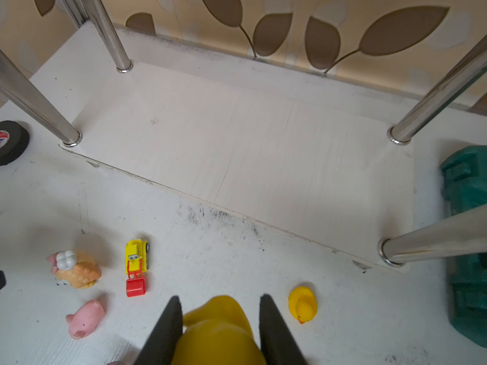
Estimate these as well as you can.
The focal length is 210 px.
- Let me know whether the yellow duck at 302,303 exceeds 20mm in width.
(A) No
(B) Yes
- B
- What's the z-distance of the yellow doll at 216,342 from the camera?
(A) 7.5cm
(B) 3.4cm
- A
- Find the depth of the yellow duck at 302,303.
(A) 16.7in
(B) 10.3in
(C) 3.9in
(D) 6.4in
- B
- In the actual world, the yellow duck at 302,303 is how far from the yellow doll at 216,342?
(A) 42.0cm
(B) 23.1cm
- B
